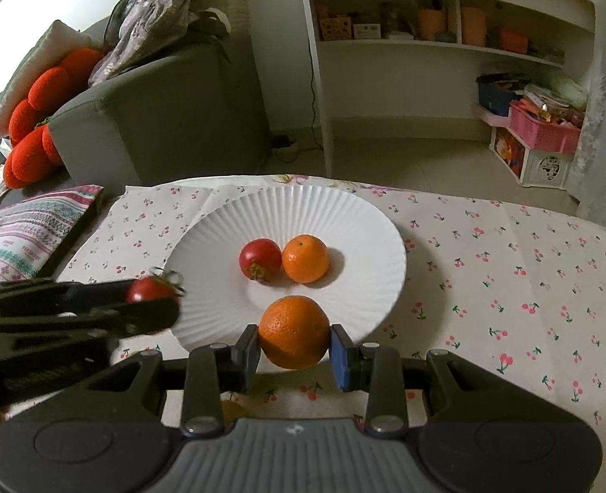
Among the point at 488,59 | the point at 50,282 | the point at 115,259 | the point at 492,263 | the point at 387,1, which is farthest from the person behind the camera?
the point at 488,59

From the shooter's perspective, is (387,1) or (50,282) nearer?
(50,282)

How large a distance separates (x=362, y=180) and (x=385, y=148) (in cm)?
25.9

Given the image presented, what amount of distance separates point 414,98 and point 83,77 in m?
1.164

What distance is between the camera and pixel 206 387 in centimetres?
6.9

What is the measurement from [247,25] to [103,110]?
775mm

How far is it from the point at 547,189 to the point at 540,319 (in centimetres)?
99.1

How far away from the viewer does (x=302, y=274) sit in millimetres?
264

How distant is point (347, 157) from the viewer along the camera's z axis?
1.162 meters

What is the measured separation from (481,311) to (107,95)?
22.11 inches

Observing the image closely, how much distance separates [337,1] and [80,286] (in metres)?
1.177

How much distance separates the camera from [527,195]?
0.878 meters

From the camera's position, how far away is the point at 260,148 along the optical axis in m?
1.069

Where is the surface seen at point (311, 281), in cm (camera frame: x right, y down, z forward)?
(0.7, 3.0, 27.0)

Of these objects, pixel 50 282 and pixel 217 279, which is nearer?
pixel 50 282

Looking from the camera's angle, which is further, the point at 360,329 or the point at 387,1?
the point at 387,1

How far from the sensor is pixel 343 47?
1016 millimetres

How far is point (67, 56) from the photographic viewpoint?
0.536m

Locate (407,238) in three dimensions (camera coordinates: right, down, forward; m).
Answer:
(0.110, -0.009, 0.316)

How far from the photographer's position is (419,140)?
1205mm

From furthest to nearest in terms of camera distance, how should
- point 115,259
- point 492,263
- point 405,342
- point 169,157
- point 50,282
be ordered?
point 169,157
point 115,259
point 492,263
point 405,342
point 50,282

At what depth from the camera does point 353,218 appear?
0.972ft

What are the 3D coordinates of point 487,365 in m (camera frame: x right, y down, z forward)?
(0.144, 0.090, 0.201)
